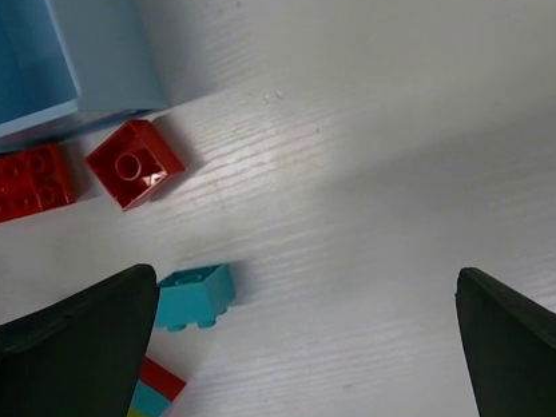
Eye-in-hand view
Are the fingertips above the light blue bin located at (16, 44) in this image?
No.
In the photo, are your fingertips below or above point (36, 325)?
Above.
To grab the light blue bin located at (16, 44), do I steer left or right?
Left.
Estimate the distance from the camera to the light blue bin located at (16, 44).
About 10.3 inches.
